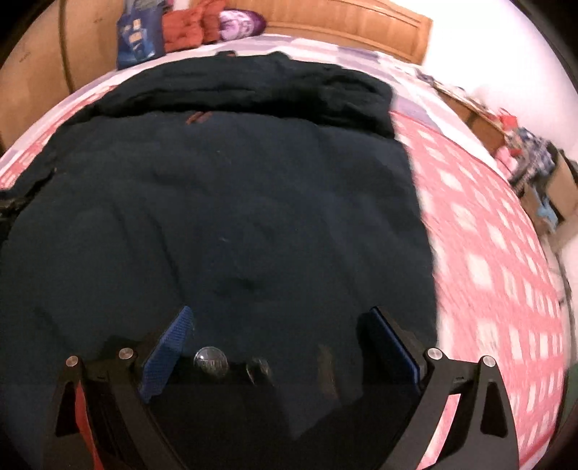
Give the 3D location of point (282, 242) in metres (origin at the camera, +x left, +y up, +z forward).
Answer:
(0.001, 0.000, 0.138)

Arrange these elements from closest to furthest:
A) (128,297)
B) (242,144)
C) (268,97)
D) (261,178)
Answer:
(128,297), (261,178), (242,144), (268,97)

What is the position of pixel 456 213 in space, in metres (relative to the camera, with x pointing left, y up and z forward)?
(-0.220, 0.038, 0.217)

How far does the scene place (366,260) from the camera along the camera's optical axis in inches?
5.43

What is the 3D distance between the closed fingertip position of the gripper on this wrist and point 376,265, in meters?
0.064

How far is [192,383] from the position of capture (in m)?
0.089

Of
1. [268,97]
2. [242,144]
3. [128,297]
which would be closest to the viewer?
[128,297]

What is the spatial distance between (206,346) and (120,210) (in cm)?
12.2

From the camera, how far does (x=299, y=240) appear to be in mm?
140

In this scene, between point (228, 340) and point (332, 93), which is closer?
point (228, 340)

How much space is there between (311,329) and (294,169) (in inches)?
4.99

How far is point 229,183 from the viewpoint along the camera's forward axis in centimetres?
15.9

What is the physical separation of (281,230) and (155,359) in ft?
0.346

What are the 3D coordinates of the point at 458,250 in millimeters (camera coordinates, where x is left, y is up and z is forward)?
(-187, -8, 183)

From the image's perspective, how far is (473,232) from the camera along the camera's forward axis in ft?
0.668

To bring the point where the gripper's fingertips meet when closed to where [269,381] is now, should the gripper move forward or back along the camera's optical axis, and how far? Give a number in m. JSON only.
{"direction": "back", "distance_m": 0.036}

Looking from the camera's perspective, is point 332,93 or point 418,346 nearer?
point 418,346

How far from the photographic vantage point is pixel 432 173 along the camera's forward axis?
0.260 metres

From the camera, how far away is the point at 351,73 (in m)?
0.262

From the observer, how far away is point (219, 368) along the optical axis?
3.73 inches

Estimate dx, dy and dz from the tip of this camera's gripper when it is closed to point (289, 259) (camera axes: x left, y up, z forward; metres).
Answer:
(-0.002, 0.027, 0.003)

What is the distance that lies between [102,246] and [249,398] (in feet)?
0.446

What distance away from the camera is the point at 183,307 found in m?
0.097

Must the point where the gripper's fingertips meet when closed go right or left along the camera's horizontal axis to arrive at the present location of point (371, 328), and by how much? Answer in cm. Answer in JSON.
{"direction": "right", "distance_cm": 4.5}

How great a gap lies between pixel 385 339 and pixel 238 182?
143mm

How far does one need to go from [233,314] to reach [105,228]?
119 mm
